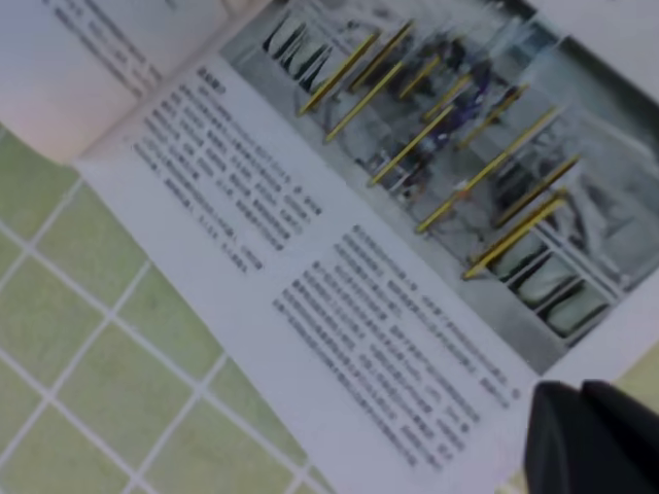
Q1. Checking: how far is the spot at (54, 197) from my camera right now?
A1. 0.269 m.

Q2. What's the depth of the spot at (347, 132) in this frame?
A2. 0.251 m.

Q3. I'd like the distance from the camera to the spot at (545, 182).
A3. 0.235 m.

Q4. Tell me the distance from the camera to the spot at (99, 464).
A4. 0.246 m.

